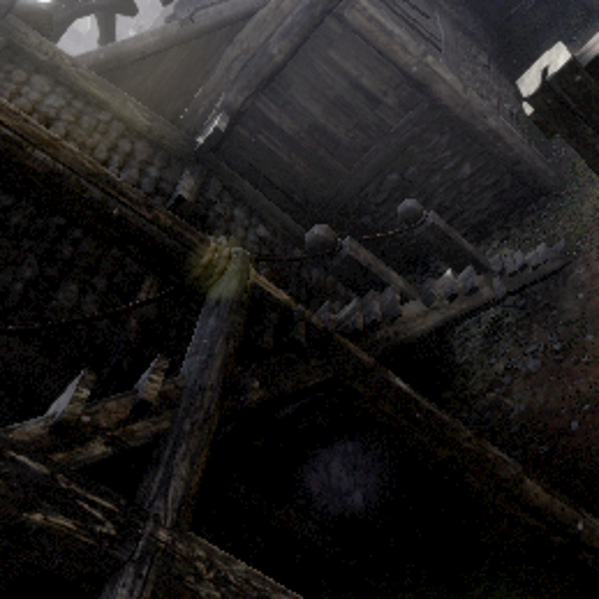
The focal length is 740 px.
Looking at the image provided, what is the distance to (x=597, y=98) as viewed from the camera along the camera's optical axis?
387 centimetres

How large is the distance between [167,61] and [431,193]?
5071 millimetres

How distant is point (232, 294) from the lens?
4.93 metres

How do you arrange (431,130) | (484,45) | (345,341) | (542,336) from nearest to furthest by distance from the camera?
(345,341) → (542,336) → (431,130) → (484,45)

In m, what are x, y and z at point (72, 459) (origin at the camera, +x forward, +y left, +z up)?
(3.36, 1.06, -0.75)

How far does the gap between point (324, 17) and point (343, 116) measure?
1.58 meters

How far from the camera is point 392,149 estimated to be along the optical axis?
42.5 feet

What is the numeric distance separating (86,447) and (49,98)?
264 inches

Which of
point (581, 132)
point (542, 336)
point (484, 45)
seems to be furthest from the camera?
point (484, 45)

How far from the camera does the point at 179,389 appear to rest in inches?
162

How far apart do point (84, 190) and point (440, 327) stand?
143 inches

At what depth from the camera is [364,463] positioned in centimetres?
854

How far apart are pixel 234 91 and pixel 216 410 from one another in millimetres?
9663

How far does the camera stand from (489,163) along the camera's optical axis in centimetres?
1281

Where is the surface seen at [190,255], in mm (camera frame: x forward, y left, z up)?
(4997, 739, 279)

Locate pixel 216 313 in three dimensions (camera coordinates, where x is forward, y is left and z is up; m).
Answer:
(4.74, 0.54, -0.10)

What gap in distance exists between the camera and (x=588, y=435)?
8707mm

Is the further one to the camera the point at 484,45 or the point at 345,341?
the point at 484,45

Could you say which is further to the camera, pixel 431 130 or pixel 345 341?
pixel 431 130

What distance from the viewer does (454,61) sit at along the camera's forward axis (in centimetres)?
1399

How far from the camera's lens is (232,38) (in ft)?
41.3

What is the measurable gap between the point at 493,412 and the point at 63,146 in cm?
718
